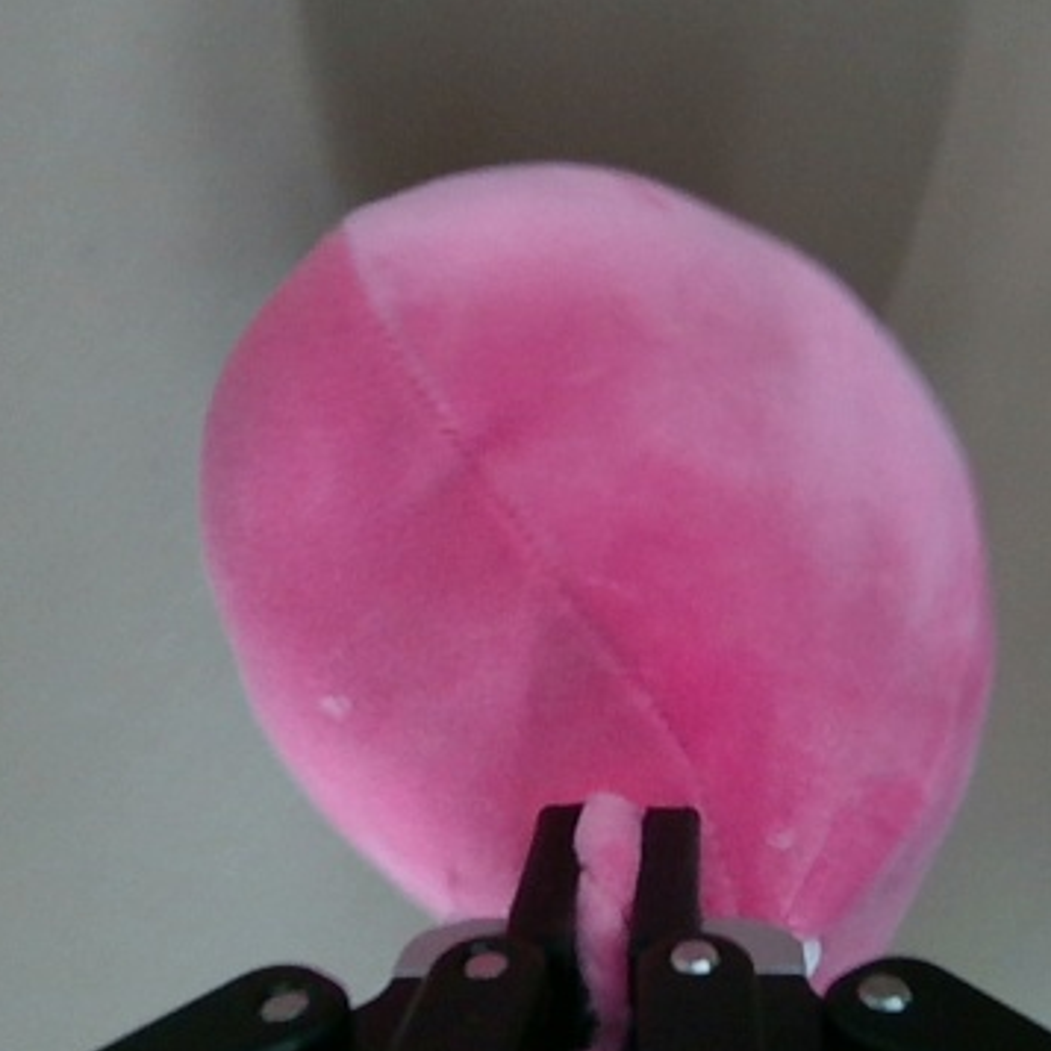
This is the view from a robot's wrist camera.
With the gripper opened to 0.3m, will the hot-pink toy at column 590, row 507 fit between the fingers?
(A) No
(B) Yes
B
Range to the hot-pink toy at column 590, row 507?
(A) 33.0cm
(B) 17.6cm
B
